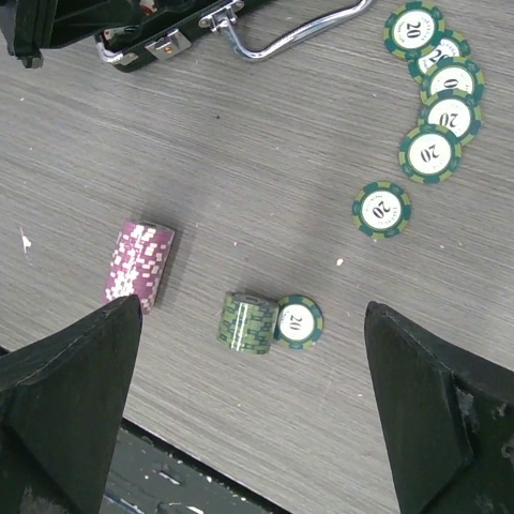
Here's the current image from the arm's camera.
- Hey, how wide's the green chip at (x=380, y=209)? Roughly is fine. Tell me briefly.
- I'd put it at 4 centimetres.
